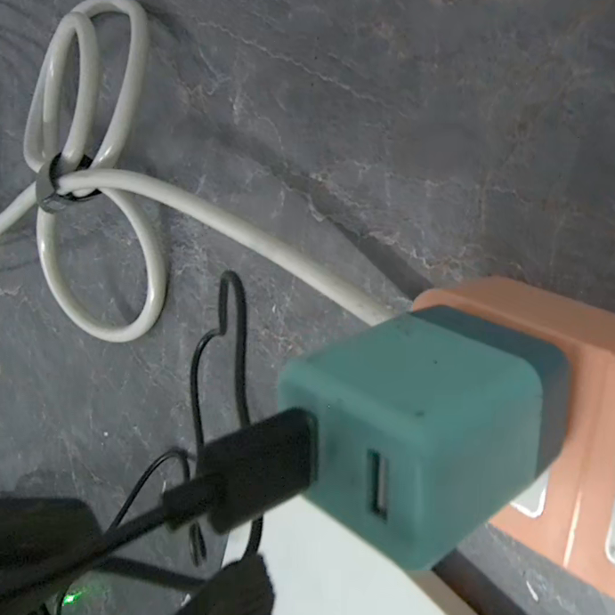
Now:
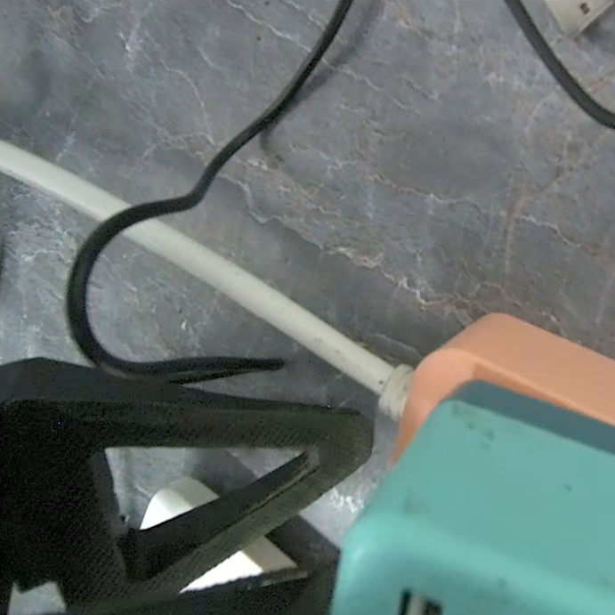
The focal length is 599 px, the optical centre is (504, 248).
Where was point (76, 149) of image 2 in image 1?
[205, 186]
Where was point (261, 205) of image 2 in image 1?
[318, 208]
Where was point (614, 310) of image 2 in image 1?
[562, 253]
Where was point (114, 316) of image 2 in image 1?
[230, 309]
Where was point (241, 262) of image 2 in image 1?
[307, 255]
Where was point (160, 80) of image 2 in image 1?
[254, 127]
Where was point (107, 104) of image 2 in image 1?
[223, 151]
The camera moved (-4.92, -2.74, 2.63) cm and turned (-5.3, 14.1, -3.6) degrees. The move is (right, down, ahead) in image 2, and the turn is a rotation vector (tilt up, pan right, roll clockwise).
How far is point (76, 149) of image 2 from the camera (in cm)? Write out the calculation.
Match in image 1: (205, 186)
Lens distortion: small, but non-square pixels can throw off triangulation
Depth by eye ≈ 18.9 cm
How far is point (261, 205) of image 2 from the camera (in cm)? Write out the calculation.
Match in image 1: (318, 208)
Lens distortion: small
Corrected for the turn = (318, 208) rotated by (5.3, -14.1, 3.6) degrees = (141, 125)
Shift in x = 141 − 261 = -120 px
Pixels from centre = 141 − 504 = -363 px
Depth = (focal length × move right − pixels from centre × move ahead) / shift = (599 × (-4.92) − (-363) × 2.63) / (-120) = (-2947.08 − (-954.69)) / (-120) = -1992.39 / (-120) = 16.6 cm
